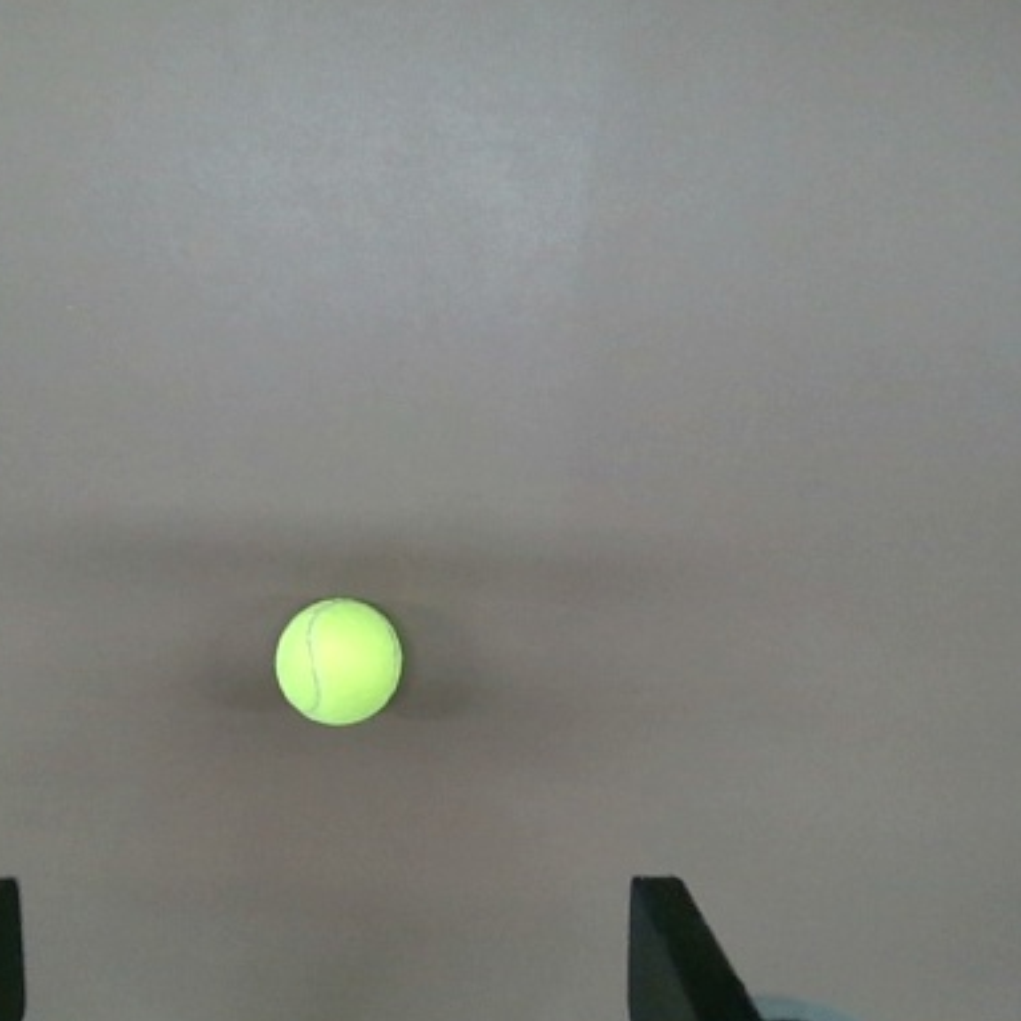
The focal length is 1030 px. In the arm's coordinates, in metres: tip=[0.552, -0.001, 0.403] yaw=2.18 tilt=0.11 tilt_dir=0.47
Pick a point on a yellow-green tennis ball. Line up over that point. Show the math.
Yellow-green tennis ball: at (341, 655)
Going straight down, the gripper lands at: (386, 477)
Offset right in the image ≈ -0.021 m
Offset up in the image ≈ -0.074 m
Image right, in the arm's axes = (cos(yaw), sin(yaw)) = (cos(2.18), sin(2.18)) = (-0.572, 0.820)
Image up, in the arm's axes = (-sin(yaw), cos(yaw)) = (-0.820, -0.572)
Move = offset right × image right + offset up × image up = -0.021 × (-0.572, 0.820) + (-0.074) × (-0.820, -0.572) = (0.073, 0.025) m
New position = tip + move = (0.552, -0.001) + (0.073, 0.025) = (0.625, 0.024) m
Length of the move = √(0.073² + 0.025²) = 0.077 m
Lined up to begin with (within 0.02 m)? 0.077 ≥ 0.02, so no
